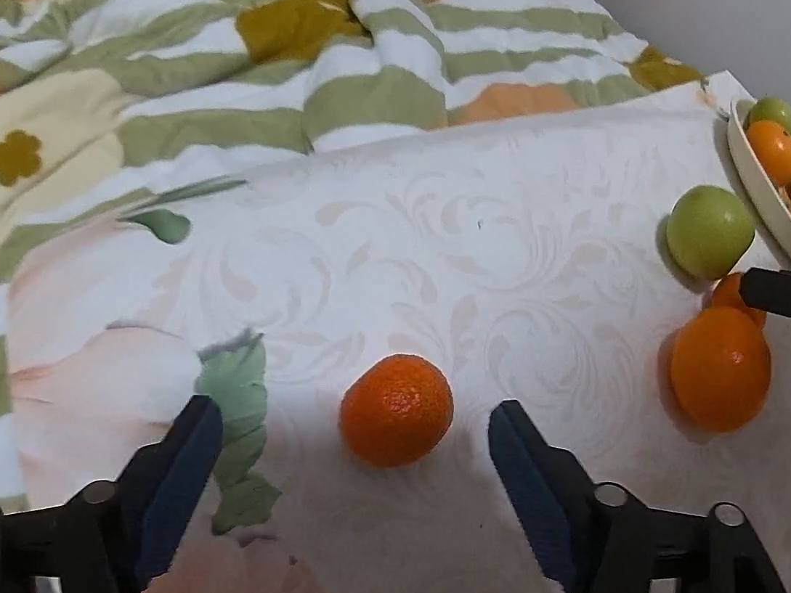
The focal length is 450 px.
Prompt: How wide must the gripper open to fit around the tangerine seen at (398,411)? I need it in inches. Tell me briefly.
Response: That'd be about 1.4 inches.

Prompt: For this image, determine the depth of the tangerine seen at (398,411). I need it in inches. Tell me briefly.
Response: The camera is 4.8 inches from the tangerine seen at (398,411).

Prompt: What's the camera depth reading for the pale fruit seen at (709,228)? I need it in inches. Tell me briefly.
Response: The camera is 6.6 inches from the pale fruit seen at (709,228).

